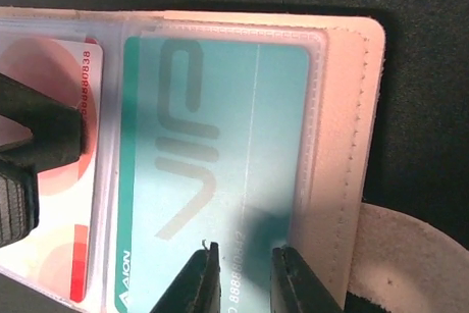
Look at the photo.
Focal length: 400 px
Q1. What's the forward offset of the teal credit card located at <218, 160> from the fingertips along the tool axis?
A1. about 1.9 centimeters

Q2. How far is the teal credit card located at <218, 160> from the tool's pointing line, up or down, in the wrist camera image?
A2. up 1.9 centimeters

